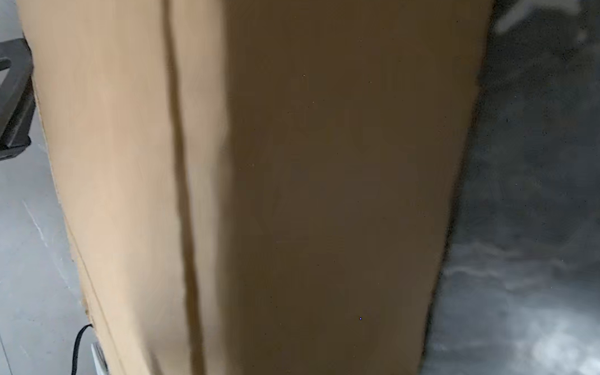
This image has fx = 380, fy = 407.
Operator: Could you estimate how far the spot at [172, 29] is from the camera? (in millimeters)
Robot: 49 mm
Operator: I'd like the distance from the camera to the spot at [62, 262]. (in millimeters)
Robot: 641 mm
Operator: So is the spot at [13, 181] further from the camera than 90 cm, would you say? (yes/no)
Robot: no
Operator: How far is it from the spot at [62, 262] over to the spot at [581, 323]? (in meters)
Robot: 0.764 m
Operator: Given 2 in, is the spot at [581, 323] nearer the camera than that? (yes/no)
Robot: no
